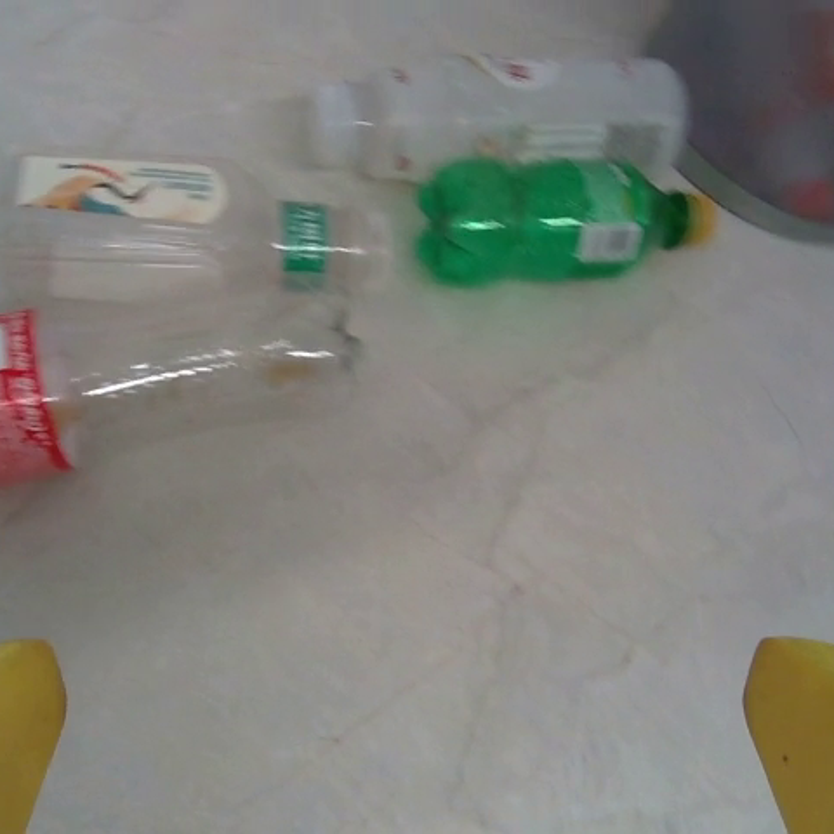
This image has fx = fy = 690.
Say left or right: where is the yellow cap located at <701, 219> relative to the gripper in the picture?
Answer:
Right.
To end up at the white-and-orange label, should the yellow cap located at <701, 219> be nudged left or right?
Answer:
Left.
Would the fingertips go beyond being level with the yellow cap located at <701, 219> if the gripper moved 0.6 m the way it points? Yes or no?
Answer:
Yes.
